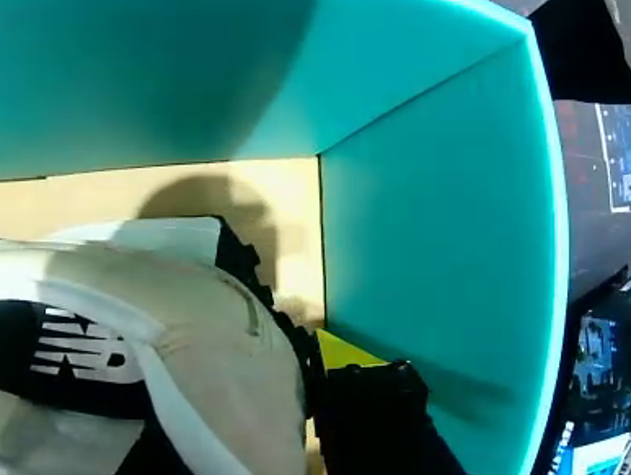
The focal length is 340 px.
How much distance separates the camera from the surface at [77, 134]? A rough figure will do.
about 9 centimetres
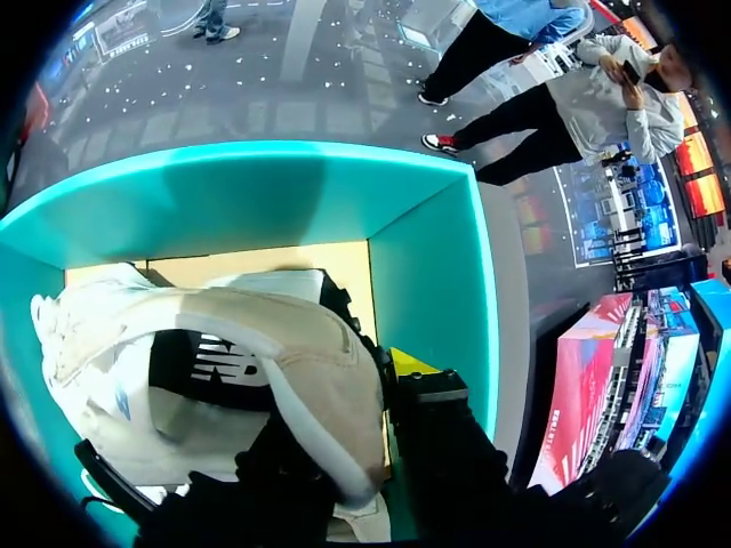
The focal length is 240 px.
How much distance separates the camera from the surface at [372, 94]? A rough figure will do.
about 121 centimetres
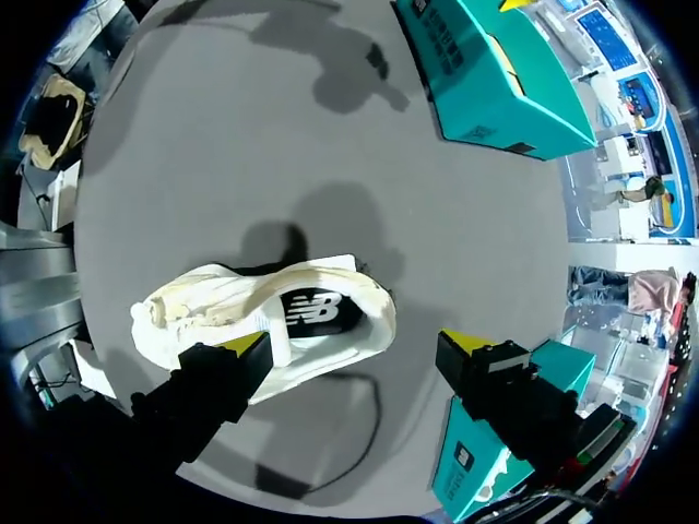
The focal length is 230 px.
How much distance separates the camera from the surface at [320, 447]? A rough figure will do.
about 26 centimetres
